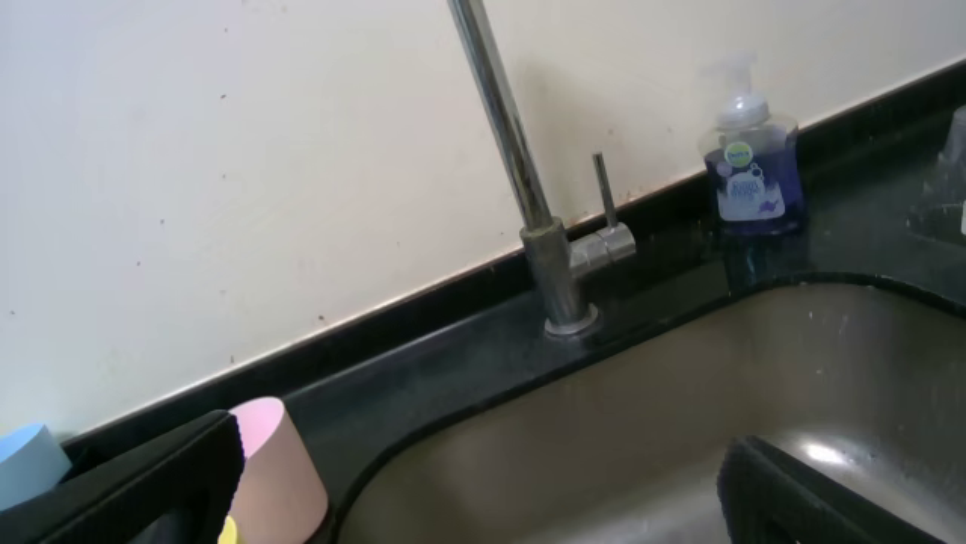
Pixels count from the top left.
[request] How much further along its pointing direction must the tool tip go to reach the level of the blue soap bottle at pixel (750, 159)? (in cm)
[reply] Around 30.4cm to go.
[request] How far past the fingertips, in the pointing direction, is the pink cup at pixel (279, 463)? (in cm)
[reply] Around 9.6cm to go.
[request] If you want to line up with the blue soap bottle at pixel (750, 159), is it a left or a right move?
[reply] right
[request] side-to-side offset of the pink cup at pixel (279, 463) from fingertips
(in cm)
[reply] I'd say 12.1cm to the left.
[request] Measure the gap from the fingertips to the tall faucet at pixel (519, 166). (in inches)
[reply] It's 10.4in.
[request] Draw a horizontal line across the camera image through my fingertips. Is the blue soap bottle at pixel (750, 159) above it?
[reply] Yes.
